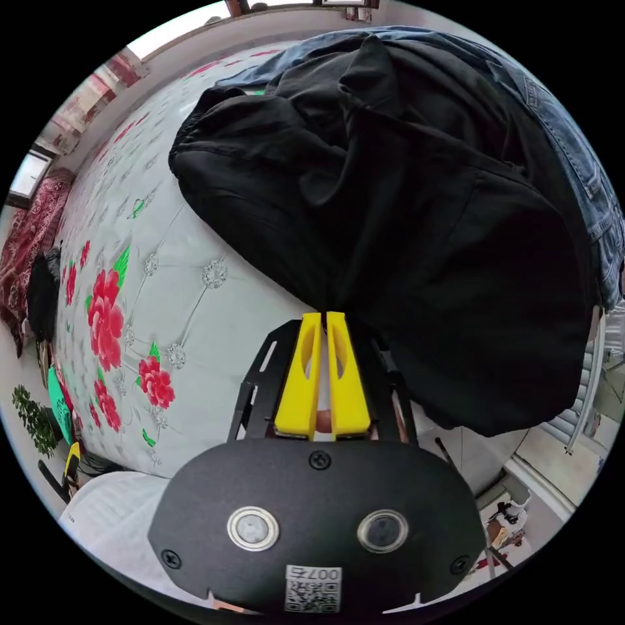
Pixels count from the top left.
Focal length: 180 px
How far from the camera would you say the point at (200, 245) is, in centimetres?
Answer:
19.9
